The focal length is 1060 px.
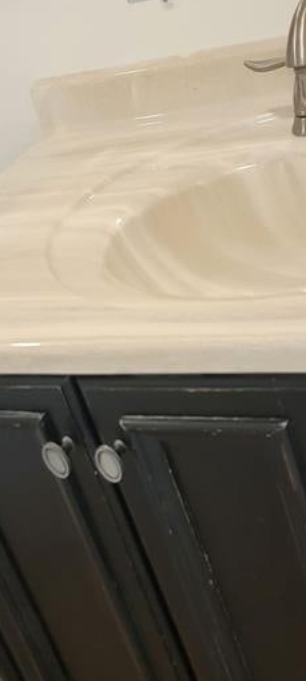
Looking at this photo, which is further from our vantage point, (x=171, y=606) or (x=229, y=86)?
(x=229, y=86)

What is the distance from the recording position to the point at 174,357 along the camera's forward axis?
2.74 feet

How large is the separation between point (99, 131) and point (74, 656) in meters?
0.65

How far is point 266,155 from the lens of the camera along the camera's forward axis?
113 cm

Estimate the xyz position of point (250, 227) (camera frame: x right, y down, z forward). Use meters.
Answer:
(0.10, -0.12, 1.13)

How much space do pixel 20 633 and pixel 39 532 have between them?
168mm

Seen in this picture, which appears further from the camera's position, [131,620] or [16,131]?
[16,131]

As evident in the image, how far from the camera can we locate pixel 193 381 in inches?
34.1

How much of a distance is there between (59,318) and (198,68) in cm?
52

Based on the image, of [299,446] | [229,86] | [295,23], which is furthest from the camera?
[229,86]

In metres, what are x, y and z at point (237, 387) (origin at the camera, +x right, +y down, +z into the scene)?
(0.07, 0.04, 0.85)

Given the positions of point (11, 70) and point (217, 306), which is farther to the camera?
point (11, 70)

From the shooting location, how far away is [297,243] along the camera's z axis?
1129 millimetres

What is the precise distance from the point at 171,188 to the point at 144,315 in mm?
282

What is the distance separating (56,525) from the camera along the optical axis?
3.45 ft

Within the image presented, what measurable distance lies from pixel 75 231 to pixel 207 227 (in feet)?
0.47

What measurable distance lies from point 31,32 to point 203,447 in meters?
0.74

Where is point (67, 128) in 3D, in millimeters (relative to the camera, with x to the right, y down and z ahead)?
(-113, -278, 1406)

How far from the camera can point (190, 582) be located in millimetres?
1004

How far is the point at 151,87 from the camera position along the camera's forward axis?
134 centimetres

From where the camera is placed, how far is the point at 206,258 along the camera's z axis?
1107 millimetres

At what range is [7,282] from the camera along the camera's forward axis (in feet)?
3.33

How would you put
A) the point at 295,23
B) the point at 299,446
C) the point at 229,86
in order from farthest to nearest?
1. the point at 229,86
2. the point at 295,23
3. the point at 299,446
